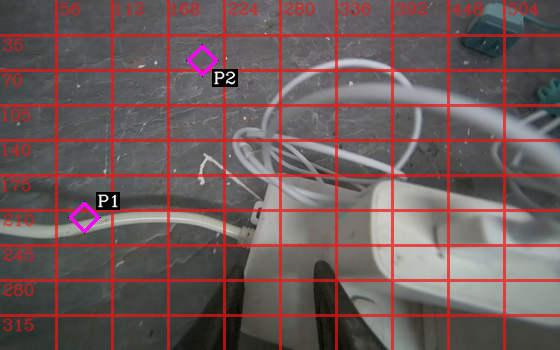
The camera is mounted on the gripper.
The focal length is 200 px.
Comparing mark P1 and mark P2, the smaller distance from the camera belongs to mark P1.
